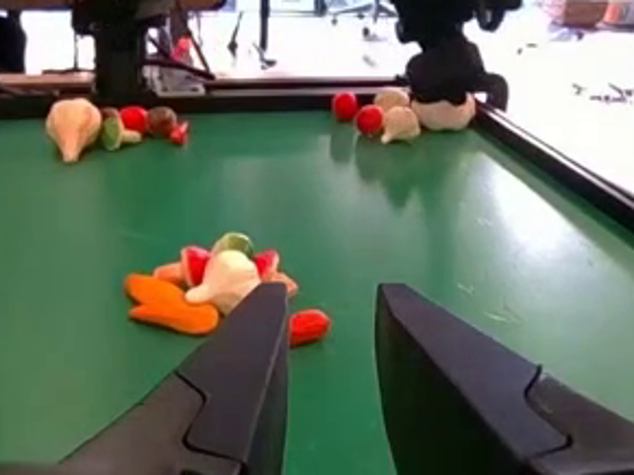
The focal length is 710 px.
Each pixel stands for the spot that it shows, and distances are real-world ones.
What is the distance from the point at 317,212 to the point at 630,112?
3.20 m

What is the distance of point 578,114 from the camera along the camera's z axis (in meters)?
3.25

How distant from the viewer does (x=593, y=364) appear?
386mm

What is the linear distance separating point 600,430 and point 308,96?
73.8 centimetres

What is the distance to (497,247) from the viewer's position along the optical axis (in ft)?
1.66

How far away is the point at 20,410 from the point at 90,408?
0.108 ft

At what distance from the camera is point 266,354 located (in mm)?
81

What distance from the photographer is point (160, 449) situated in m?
0.06

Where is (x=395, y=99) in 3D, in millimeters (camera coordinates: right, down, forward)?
(79, -141, 719)

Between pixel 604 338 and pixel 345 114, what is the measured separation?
1.326 feet

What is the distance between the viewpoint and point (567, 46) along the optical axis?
3.91 metres

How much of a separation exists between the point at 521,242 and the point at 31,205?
36.8 centimetres

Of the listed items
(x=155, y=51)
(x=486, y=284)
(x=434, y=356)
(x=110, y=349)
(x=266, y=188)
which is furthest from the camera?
(x=155, y=51)

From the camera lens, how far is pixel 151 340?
1.274 feet

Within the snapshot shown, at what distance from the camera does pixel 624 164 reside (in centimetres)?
274.1

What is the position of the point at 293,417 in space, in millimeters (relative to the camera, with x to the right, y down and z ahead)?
(-12, 84, 338)

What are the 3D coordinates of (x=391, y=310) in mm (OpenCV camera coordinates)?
(10, 10, 97)

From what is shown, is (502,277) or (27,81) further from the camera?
(27,81)

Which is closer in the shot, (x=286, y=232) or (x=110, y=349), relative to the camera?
(x=110, y=349)

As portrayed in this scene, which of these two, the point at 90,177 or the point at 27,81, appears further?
the point at 27,81

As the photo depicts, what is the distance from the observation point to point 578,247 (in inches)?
20.19

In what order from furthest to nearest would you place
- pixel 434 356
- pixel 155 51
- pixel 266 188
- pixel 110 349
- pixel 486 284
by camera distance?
pixel 155 51
pixel 266 188
pixel 486 284
pixel 110 349
pixel 434 356

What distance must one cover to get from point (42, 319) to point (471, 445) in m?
0.37
